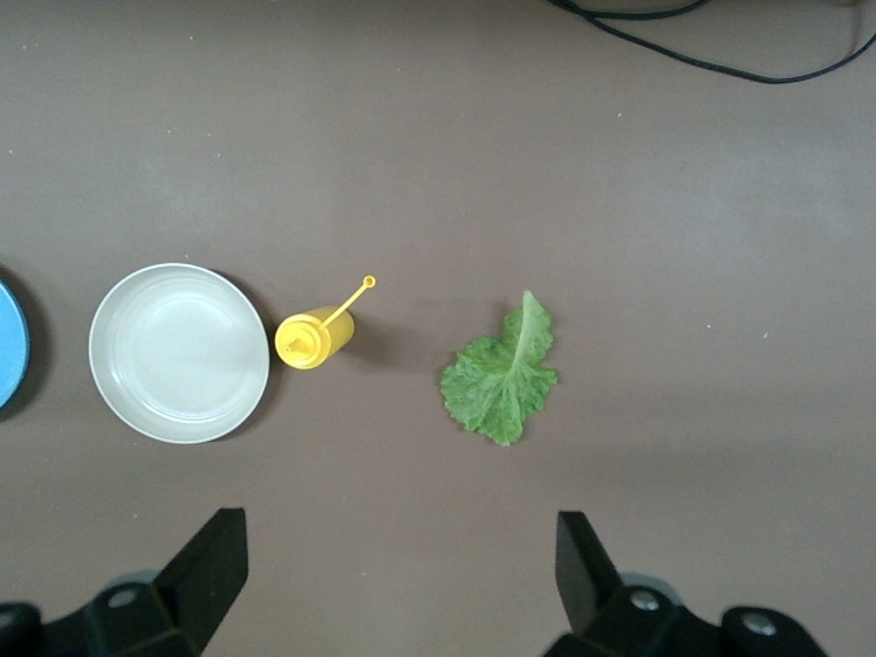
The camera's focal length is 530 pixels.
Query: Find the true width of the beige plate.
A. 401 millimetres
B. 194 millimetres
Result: B
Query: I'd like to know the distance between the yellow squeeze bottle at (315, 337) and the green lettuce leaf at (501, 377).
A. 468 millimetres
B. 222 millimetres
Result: B
